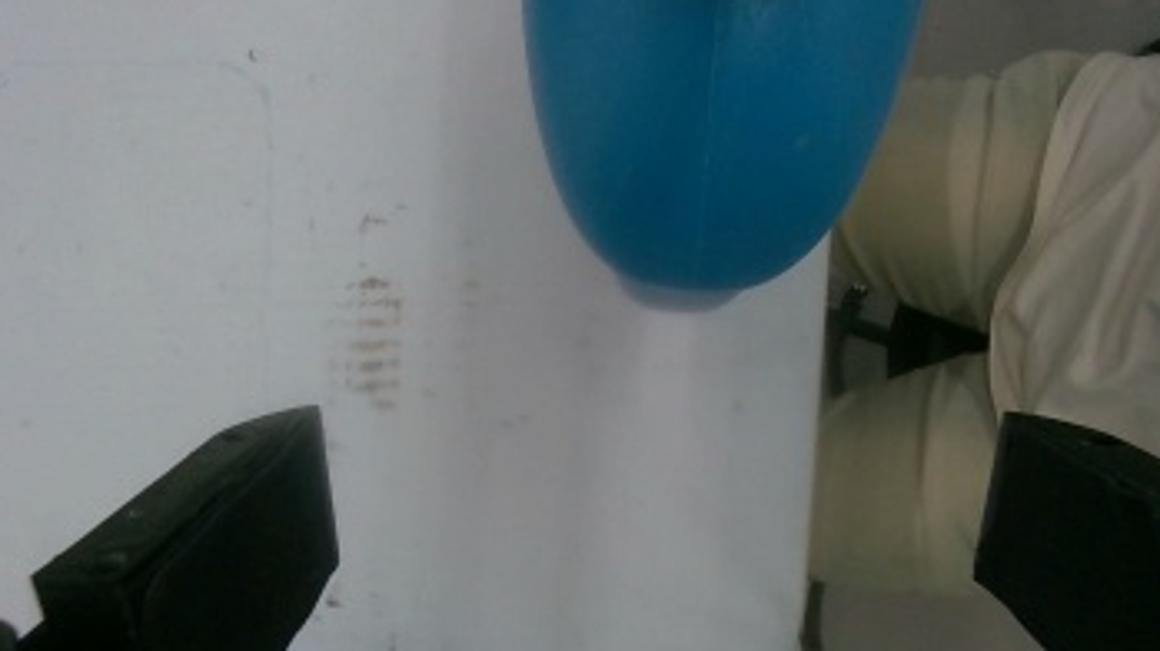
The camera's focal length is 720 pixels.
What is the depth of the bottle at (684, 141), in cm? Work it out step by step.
Real span ≈ 4.5 cm
Opposite edges: (543, 141), (875, 141)
Span in the image = 875 − 543 = 332 px
Depth = focal length × real span / span in the image = 720 × 4.5 / 332 = 9.8 cm
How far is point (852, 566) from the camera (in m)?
0.51
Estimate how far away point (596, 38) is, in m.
0.09
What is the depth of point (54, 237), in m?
0.41
